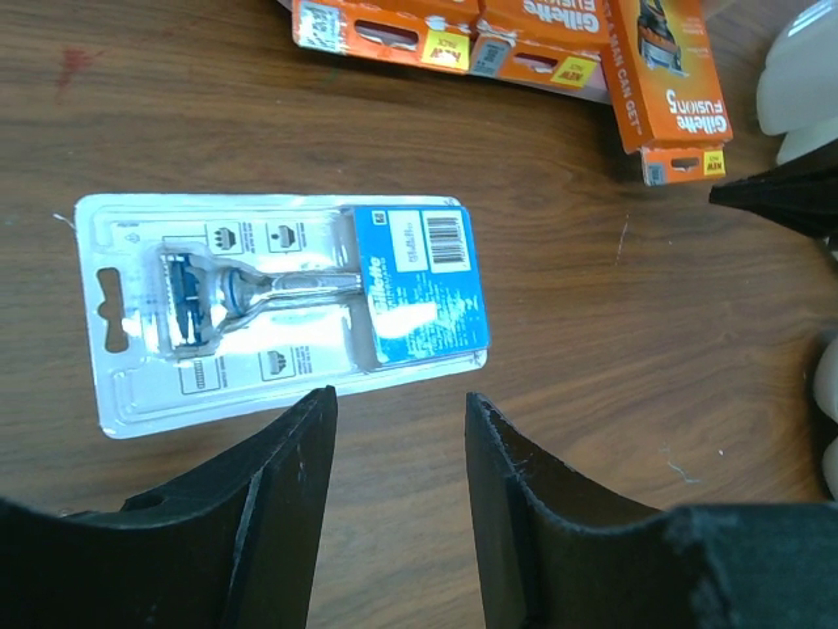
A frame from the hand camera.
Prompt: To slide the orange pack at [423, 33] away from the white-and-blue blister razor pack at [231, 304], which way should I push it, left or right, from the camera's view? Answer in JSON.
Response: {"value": "right"}

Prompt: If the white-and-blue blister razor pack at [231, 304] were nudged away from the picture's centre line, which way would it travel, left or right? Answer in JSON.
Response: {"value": "left"}

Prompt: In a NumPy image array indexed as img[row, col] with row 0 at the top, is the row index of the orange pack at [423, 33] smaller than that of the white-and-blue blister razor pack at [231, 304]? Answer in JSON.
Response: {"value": "yes"}

